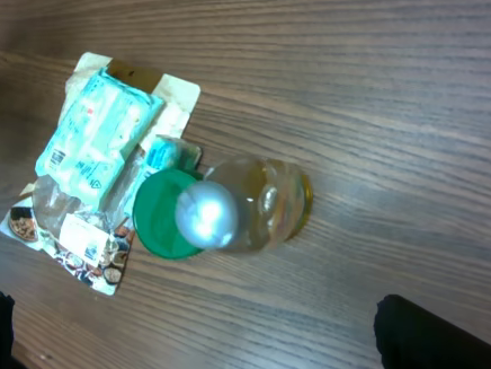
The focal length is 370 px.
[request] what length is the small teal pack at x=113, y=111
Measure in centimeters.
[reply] 12.0 centimeters.
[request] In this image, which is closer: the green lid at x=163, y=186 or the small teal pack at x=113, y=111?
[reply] The green lid.
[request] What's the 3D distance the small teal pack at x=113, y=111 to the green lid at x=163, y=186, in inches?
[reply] 4.6 inches.
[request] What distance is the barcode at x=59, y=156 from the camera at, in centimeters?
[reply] 35.2 centimeters.
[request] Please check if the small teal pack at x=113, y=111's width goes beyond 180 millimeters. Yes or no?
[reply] No.
